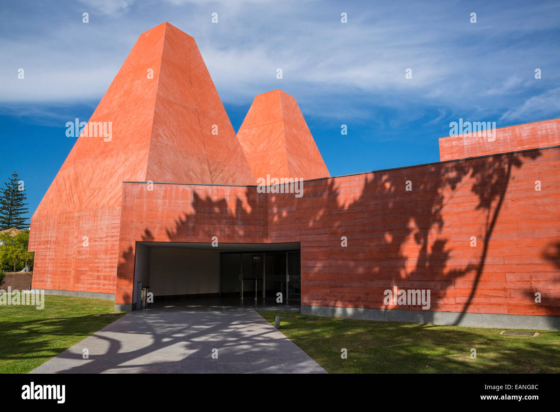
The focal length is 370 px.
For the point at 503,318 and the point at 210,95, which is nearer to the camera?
the point at 503,318

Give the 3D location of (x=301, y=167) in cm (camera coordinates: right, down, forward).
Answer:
(201, -358, 3425)

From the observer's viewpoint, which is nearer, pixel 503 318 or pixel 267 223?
pixel 503 318

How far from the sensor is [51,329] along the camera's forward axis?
1100cm

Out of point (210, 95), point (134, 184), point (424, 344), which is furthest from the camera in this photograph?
point (210, 95)

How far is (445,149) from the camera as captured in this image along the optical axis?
24406 mm

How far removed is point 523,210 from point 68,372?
1247cm

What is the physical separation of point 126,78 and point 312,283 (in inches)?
858

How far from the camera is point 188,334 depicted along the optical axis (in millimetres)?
10383

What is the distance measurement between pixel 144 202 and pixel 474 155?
65.9 ft

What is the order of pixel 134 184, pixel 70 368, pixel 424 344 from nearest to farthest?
1. pixel 70 368
2. pixel 424 344
3. pixel 134 184

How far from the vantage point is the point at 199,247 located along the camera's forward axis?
18.3 metres

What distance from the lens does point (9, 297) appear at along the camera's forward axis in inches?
872

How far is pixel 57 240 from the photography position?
26094mm

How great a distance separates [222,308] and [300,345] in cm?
886

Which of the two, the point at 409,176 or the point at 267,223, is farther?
the point at 267,223

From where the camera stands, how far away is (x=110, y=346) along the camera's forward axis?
8.73 meters

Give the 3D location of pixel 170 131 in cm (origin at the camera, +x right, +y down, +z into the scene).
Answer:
(-711, -486, 2408)

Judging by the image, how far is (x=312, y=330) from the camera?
11.1m

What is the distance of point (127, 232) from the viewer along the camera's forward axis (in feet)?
50.0

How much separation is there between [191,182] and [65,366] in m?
18.0

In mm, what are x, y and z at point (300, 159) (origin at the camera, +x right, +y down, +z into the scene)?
(1878, -4402, 34812)

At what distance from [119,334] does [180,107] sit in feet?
62.4
